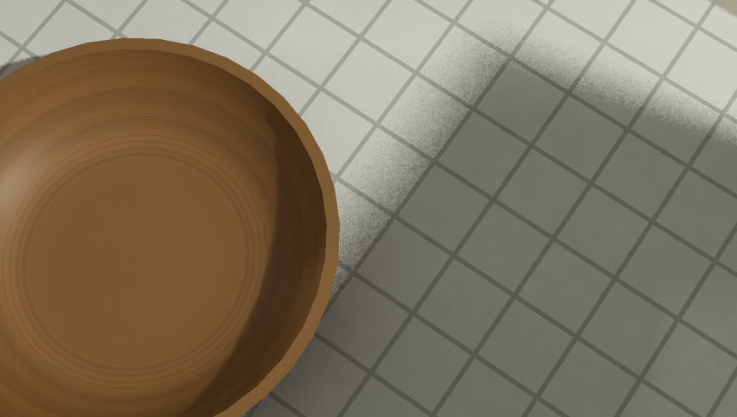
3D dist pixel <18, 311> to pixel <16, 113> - 1.9 inches.
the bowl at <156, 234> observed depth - 11.1 inches.
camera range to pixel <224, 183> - 11.2 inches.
